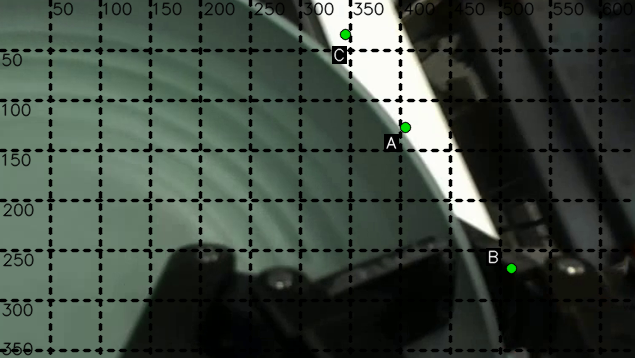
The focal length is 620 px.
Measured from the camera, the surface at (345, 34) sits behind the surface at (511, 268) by 8.6 inches.
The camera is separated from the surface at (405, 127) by 13.4 inches.
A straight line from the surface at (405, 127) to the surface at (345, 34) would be 2.4 inches long.
